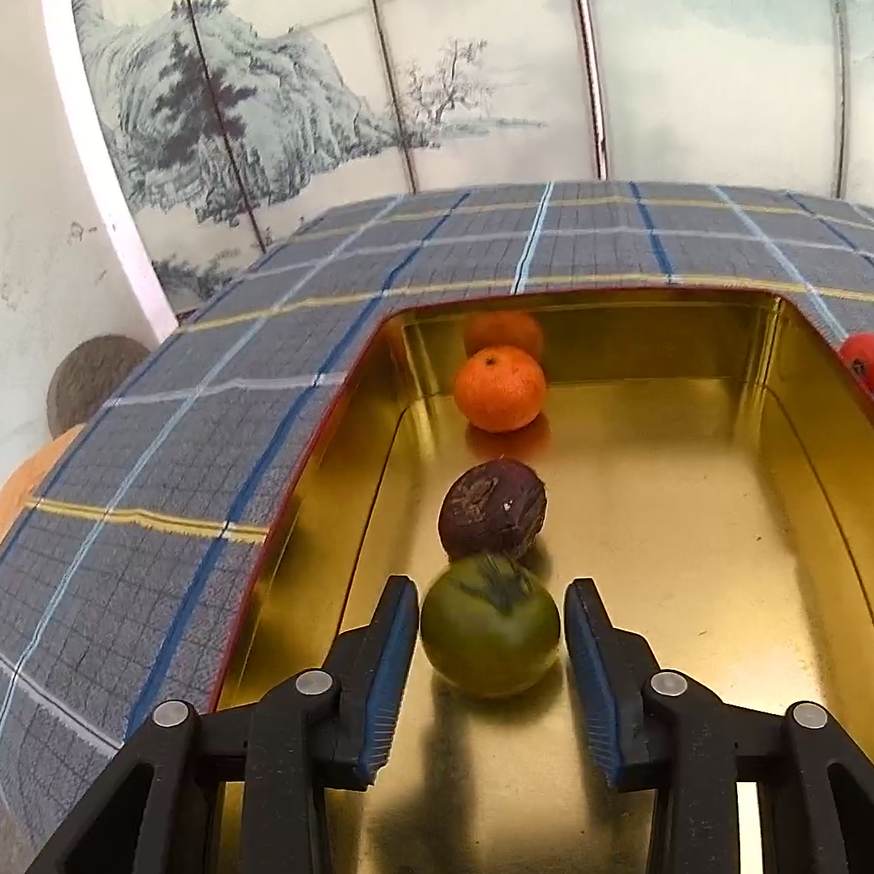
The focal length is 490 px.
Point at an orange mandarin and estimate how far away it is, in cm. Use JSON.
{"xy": [499, 387], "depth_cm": 18.8}
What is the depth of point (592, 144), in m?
0.761
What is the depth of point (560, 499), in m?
0.177
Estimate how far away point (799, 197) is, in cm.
45.8
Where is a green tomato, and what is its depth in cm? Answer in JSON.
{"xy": [491, 628], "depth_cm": 10.6}
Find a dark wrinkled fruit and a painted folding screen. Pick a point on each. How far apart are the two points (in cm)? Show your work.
Dark wrinkled fruit: at (491, 509), depth ≈ 14.4 cm
Painted folding screen: at (564, 70), depth ≈ 67.3 cm
Gap across the image ≈ 75.0 cm
Depth gap = 67.3 - 14.4 = 52.9 cm
Straight-line distance = √(gap across the image² + depth gap²) = √(75.0² + 52.9²) = 91.8 cm
